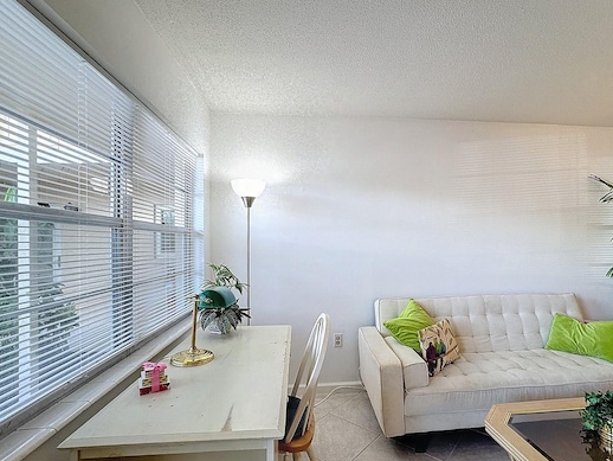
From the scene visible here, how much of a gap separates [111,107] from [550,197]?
134 inches

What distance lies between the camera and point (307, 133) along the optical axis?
114 inches

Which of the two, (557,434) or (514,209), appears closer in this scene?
(557,434)

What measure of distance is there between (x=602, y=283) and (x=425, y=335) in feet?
6.90

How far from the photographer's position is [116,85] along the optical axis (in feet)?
4.88

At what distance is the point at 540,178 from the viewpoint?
2930mm

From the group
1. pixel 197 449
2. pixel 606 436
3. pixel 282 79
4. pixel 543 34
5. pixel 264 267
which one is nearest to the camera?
pixel 197 449

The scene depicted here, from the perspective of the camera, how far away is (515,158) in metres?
2.93

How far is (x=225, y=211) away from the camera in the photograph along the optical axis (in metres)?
2.90

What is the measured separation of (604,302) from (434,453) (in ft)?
7.61

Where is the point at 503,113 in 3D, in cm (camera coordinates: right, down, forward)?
(168, -99, 272)

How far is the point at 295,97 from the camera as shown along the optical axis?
2.56 metres

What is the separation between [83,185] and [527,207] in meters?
3.28

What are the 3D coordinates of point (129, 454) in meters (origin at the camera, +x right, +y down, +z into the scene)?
(-0.48, 0.62, 0.94)

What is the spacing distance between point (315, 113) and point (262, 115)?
45cm

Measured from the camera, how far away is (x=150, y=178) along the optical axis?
1892 millimetres

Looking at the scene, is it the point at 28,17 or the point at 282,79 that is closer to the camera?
the point at 28,17

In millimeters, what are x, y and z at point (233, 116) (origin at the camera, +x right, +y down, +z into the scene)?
(-600, -956, 2890)

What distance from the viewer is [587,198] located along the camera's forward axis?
115 inches

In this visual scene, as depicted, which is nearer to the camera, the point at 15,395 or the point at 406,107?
the point at 15,395

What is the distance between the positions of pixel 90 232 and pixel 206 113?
169 cm

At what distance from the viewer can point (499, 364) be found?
2208 mm

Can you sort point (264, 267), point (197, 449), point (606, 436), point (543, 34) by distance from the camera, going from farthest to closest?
point (264, 267), point (543, 34), point (606, 436), point (197, 449)
